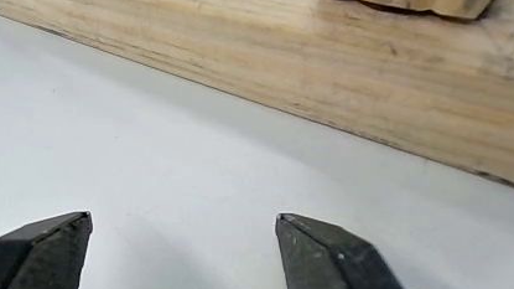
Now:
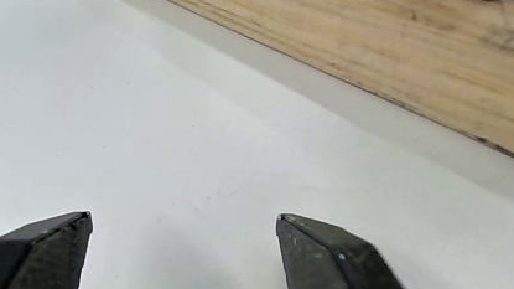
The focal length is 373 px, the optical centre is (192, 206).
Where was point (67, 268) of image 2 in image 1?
on the gripper
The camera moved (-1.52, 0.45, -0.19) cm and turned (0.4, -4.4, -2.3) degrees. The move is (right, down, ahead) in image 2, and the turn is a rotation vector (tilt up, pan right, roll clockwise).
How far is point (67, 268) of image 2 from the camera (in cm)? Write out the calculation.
Match in image 1: it moves with the camera, so can't triangulate
Estimated depth ≈ 8.5 cm
